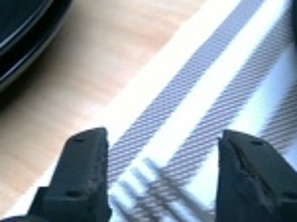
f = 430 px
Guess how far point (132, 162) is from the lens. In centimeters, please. 15.6
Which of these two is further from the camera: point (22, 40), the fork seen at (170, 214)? point (22, 40)
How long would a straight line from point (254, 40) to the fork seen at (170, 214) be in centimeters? 9.8
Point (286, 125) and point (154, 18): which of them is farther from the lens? point (154, 18)
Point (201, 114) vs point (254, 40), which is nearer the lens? point (201, 114)
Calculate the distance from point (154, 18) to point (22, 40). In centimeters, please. 7.8
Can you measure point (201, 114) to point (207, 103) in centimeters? 0.7
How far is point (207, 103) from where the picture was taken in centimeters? 17.4
